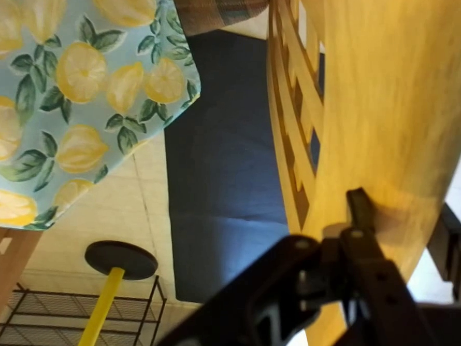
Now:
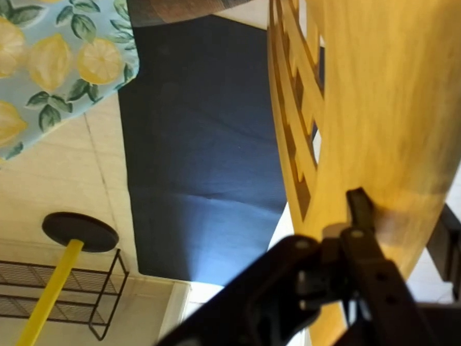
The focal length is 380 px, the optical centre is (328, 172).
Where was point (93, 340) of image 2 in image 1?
out of view
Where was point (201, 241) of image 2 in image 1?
[238, 264]
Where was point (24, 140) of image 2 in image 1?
[108, 163]
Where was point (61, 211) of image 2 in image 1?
[103, 240]
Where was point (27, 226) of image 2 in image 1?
[70, 257]
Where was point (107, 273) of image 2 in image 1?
[147, 300]
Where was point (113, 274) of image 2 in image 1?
[153, 301]
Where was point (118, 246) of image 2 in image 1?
[157, 273]
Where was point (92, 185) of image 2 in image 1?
[135, 213]
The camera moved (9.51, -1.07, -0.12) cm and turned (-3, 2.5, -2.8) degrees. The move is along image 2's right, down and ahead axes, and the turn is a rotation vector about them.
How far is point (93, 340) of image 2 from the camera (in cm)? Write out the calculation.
Match in image 1: out of view, so can't triangulate
Estimated depth ≈ 220.2 cm
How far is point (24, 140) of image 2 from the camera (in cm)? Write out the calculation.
Match in image 1: (108, 163)
Lens distortion: small
Corrected for the turn = (108, 163) rotated by (3, -2.5, 2.8) degrees = (86, 131)
Disparity in x = 86 - 24 = 62 px
Pixels from centre = 86 - 328 = -242 px
Depth = (focal length * move right - pixels from centre * move ahead) / disparity = (380 * 9.51 - (-242) * (-0.12)) / 62 = (3613.8 - 29.04) / 62 = 3584.76 / 62 = 57.8 cm
